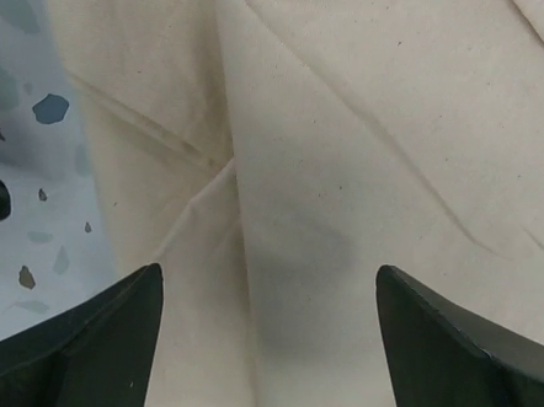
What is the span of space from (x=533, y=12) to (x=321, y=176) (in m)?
0.080

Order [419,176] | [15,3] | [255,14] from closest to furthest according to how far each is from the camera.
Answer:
[255,14] < [419,176] < [15,3]

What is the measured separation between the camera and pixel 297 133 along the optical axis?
153 millimetres

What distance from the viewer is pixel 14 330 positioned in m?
0.241

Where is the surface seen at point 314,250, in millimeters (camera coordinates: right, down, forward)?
(15, 16, 168)

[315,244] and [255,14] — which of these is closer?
[255,14]

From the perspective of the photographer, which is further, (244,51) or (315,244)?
(315,244)

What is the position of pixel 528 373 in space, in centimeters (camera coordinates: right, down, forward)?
(3.6, 2.4, 6.7)

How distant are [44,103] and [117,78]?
8.0 centimetres

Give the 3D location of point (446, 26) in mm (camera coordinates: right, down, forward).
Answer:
(53, -54, 147)

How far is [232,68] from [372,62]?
43mm

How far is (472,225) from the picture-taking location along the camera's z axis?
0.173m

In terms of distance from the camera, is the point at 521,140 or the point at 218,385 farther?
the point at 218,385

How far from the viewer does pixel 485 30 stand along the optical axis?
0.149 meters

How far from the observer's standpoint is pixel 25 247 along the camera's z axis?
0.230 m

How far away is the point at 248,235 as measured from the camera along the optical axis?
0.168 m

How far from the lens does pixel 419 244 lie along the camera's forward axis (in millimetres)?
173

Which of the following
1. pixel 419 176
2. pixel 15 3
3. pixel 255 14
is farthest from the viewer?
pixel 15 3

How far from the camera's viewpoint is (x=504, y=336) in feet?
0.294

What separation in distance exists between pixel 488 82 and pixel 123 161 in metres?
0.127

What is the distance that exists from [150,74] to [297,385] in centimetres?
12.5

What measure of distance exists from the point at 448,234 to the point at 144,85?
0.117m

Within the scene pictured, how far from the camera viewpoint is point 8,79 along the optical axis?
20.8 cm
